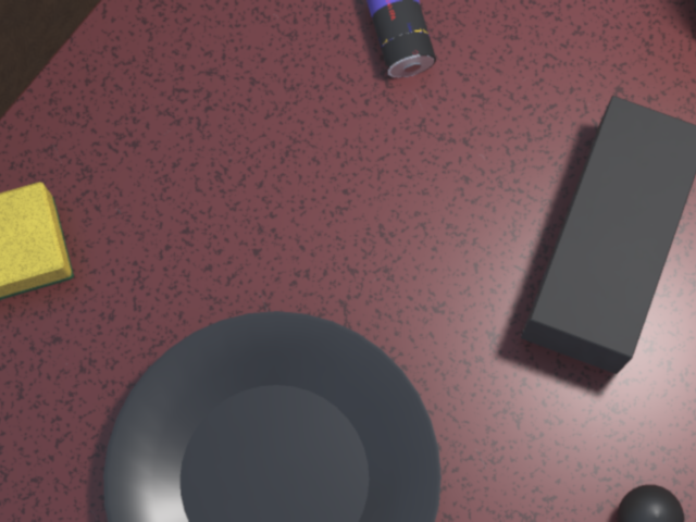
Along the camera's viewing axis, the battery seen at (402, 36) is 0.893 m out.
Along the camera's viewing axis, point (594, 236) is 0.832 m out.
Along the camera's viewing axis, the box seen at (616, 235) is 0.832 m out.
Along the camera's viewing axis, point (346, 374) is 0.859 m out.
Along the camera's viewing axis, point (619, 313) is 0.820 m out.
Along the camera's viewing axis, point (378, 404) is 0.854 m out.
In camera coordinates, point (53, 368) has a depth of 0.876 m.
